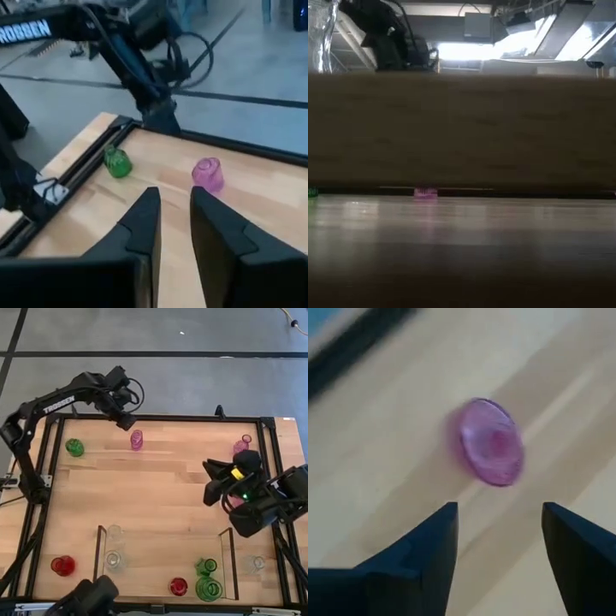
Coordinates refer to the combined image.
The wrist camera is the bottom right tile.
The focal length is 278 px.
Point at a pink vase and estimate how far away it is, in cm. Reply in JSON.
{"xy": [492, 442], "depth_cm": 18.6}
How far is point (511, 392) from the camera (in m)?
0.266
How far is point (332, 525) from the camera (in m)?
0.235
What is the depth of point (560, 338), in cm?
27.5
